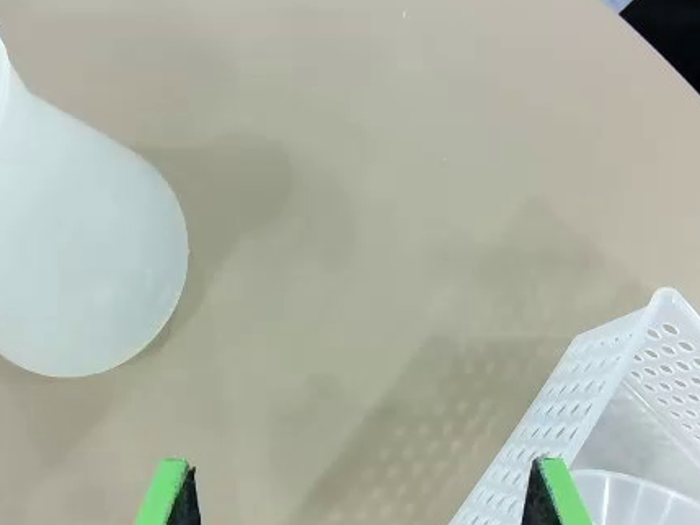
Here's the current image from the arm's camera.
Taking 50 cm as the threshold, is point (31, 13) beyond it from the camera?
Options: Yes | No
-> No
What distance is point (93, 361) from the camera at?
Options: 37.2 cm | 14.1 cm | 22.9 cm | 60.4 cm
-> 22.9 cm
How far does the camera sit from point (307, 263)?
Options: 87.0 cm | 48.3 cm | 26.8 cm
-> 26.8 cm
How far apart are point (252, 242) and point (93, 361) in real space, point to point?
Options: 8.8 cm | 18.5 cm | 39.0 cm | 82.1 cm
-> 8.8 cm
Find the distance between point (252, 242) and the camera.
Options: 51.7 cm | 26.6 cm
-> 26.6 cm
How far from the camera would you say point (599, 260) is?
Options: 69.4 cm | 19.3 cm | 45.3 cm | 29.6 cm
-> 29.6 cm
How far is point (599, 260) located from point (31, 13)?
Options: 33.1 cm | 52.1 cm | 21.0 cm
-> 33.1 cm
